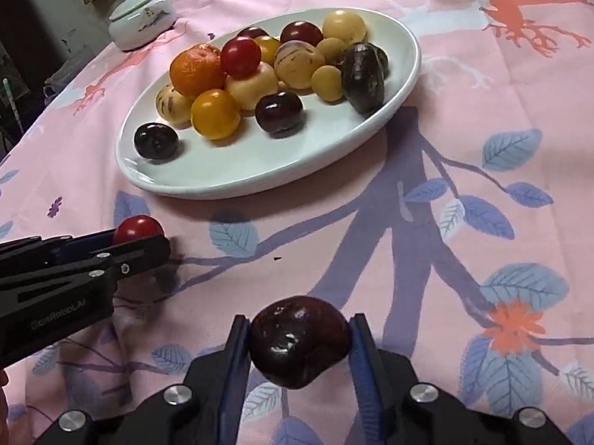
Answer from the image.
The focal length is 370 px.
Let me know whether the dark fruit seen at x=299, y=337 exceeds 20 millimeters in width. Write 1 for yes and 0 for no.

1

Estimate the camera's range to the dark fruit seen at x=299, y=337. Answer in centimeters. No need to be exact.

~11 centimeters.

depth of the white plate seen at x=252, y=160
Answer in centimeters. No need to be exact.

~25 centimeters.

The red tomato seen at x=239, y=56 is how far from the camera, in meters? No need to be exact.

~0.25 meters.

